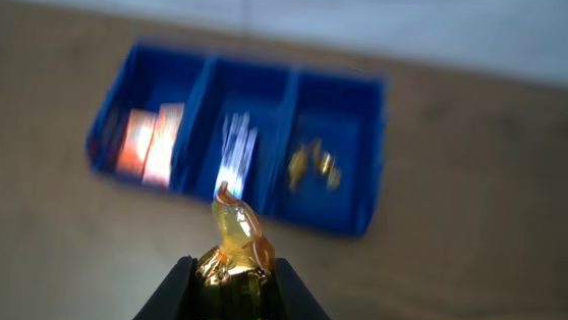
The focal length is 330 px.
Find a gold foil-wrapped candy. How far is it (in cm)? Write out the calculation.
Pixel: (236, 265)
Edges: (203, 256), (273, 265)
Size in the image = √((273 − 203)² + (265 − 256)²) = 71 px
True size ≈ 1.9 cm
Depth = focal length × true size ÷ size in the image = 330 × 1.9 ÷ 71 = 8.8 cm
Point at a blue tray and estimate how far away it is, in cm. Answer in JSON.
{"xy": [234, 83], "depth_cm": 42.2}
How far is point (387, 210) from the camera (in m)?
0.38
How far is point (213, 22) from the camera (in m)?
0.51
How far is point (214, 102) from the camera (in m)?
0.41
